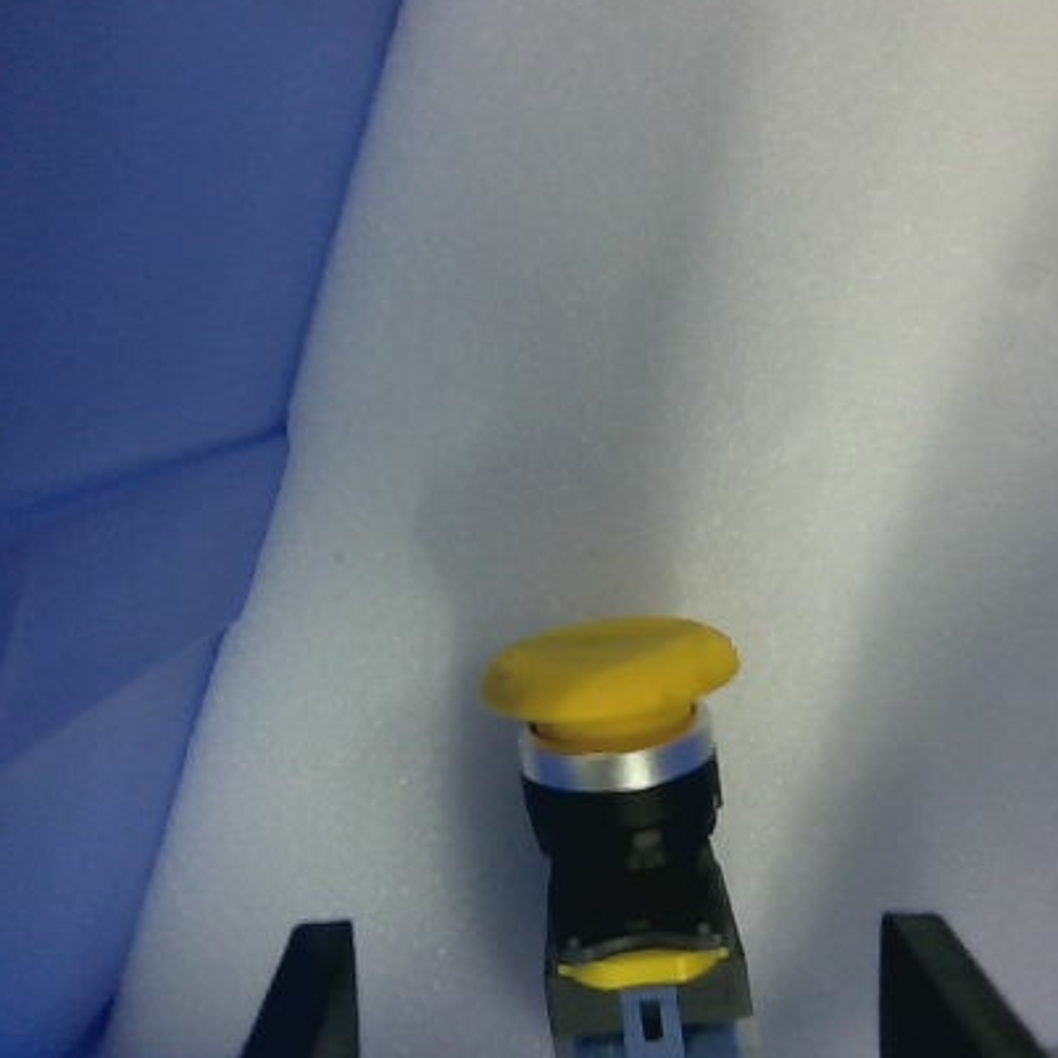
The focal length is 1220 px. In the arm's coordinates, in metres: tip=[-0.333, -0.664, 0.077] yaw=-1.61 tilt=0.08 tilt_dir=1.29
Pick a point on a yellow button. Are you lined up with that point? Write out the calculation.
Yellow button: pixel (609, 682)
Where the gripper would land: (615, 928)
Error right in the picture ≈ 0.000 m
Error up in the picture ≈ 0.034 m
Picture right, in the arm's axes = (cos(yaw), sin(yaw)) = (cos(-1.61), sin(-1.61)) = (-0.039, -0.999)
Picture up, in the arm's axes = (-sin(yaw), cos(yaw)) = (0.999, -0.039)
Move = error right × picture right + error up × picture up = 0.000 × (-0.039, -0.999) + 0.034 × (0.999, -0.039) = (0.034, -0.001) m
Target = tip + move = (-0.333, -0.664) + (0.034, -0.001) = (-0.299, -0.665) m
Length of the move = √(0.034² + (-0.001)²) = 0.034 m
Lined up (within 0.02 m)? 0.034 ≥ 0.02, so no
